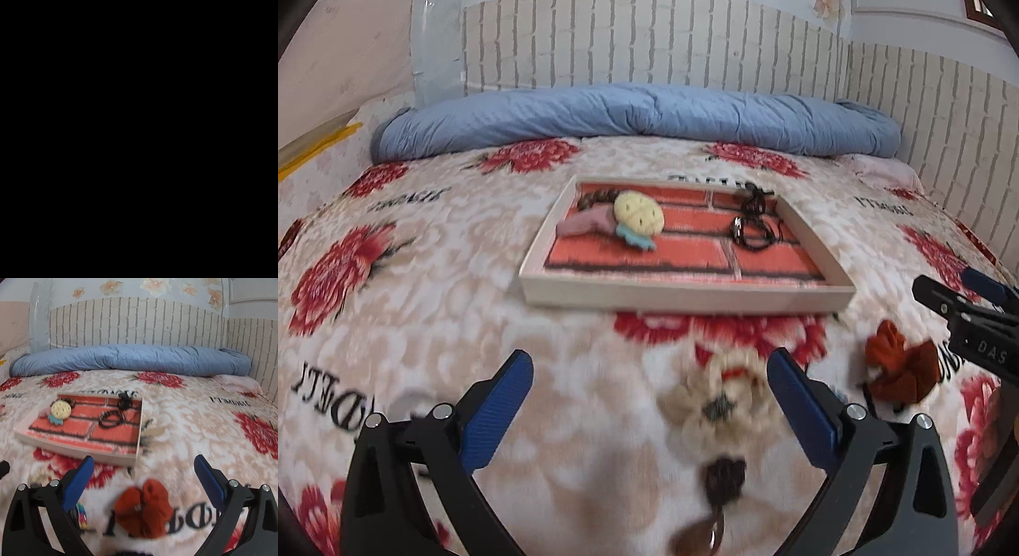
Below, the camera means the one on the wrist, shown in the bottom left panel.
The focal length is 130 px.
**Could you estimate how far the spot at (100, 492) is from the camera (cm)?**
18.8 cm.

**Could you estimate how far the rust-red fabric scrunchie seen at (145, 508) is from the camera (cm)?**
12.7 cm.

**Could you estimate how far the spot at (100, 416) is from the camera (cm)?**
36.4 cm.

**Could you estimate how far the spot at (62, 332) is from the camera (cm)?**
93.8 cm.

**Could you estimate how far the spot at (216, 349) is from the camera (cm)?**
106.4 cm.

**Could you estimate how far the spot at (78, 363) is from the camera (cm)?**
73.9 cm.

